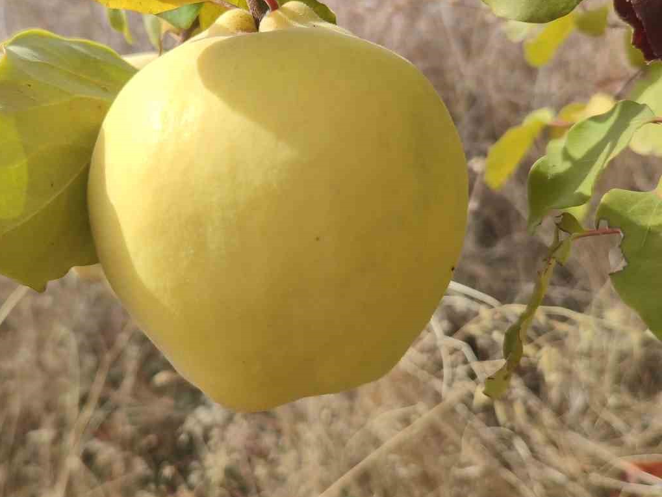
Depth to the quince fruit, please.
about 276 mm
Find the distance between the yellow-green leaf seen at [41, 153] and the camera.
about 308 mm
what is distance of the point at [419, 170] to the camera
about 288 mm
